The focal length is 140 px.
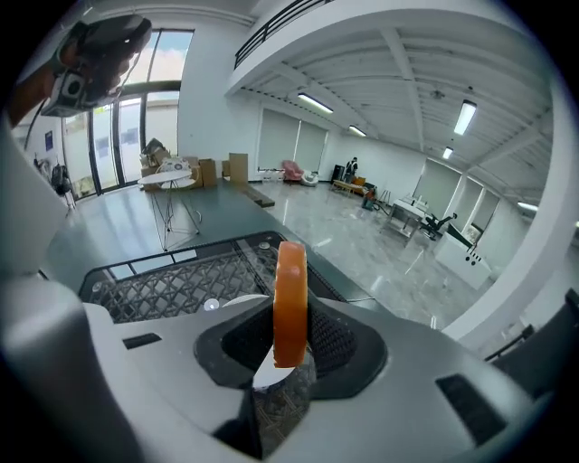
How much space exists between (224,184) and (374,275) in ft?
11.799

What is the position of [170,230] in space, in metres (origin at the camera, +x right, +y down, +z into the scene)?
(-1.435, -0.015, 1.341)

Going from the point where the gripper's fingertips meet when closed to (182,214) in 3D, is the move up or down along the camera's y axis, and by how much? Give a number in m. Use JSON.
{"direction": "up", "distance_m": 0.293}

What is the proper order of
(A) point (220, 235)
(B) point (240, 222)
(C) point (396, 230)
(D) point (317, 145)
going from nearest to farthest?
(A) point (220, 235) → (B) point (240, 222) → (C) point (396, 230) → (D) point (317, 145)

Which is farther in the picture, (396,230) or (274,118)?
(274,118)

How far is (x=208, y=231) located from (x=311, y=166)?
5.905 metres

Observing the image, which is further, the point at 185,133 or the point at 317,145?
the point at 317,145

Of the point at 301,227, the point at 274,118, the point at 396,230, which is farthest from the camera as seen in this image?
the point at 274,118

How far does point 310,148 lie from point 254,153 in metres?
2.748

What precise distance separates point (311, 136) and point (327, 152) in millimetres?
1268

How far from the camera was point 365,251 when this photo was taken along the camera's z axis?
6.977 ft

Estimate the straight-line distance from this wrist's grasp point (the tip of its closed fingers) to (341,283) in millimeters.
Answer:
1228

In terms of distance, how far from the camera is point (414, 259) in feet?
7.011

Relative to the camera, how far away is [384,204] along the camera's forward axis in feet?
17.386

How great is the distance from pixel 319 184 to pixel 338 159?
178.1cm

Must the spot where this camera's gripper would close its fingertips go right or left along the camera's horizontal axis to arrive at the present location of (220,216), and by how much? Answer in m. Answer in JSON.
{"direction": "left", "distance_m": 0.966}

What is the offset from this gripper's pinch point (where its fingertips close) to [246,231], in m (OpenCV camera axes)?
(-0.509, -0.046, 1.481)

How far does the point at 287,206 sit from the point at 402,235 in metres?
3.087

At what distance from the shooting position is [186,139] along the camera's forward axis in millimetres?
2687

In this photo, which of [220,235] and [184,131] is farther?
[184,131]

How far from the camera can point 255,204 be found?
2.287m

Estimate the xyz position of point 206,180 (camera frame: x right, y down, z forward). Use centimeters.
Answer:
(-189.7, -116.6, 274.1)

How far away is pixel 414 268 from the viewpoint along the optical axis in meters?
1.918

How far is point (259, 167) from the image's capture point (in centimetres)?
452.4

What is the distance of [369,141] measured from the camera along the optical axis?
5058 millimetres

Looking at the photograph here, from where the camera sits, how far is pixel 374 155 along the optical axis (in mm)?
5123

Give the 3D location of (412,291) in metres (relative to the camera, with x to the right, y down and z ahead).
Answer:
(1.736, 0.857, 1.466)
